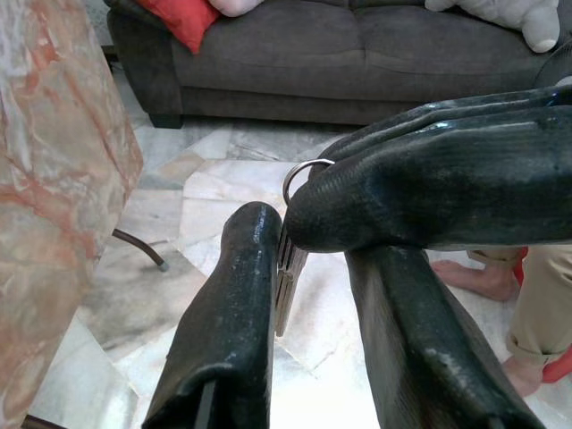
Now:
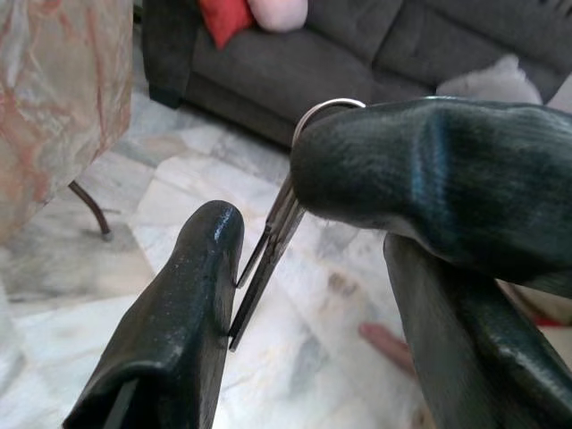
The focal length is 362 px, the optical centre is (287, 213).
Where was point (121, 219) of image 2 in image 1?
[169, 247]
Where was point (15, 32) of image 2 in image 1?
[14, 121]
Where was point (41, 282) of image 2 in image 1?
[124, 325]
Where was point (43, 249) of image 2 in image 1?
[115, 297]
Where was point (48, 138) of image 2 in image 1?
[78, 200]
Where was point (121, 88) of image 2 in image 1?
[122, 130]
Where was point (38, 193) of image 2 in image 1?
[90, 251]
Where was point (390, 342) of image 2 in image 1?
[459, 273]
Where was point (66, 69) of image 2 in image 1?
[68, 134]
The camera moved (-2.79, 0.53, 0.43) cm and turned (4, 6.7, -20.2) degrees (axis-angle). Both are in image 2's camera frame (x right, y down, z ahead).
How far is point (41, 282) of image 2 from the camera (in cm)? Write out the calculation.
Same point in image 1: (124, 325)
Lens distortion: small
Corrected for the turn = (124, 325) rotated by (-4, -6.7, 20.2) degrees = (30, 284)
Shift in x = 30 − 41 = -11 px
Pixels from centre = 30 − 287 = -257 px
Depth = (focal length × move right − pixels from centre × move ahead) ÷ shift = (362 × (-2.79) − (-257) × 0.43) ÷ (-11) = (-1009.98 − (-110.51)) ÷ (-11) = -899.47 ÷ (-11) = 81.8 cm
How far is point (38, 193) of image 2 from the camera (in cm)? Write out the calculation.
Same point in image 1: (90, 251)
Lens distortion: small
Corrected for the turn = (90, 251) rotated by (-4, -6.7, 20.2) degrees = (25, 196)
Shift in x = 25 − 38 = -13 px
Pixels from centre = 25 − 287 = -262 px
Depth = (focal length × move right − pixels from centre × move ahead) ÷ shift = (362 × (-2.79) − (-262) × 0.43) ÷ (-13) = (-1009.98 − (-112.66)) ÷ (-13) = -897.32 ÷ (-13) = 69.0 cm
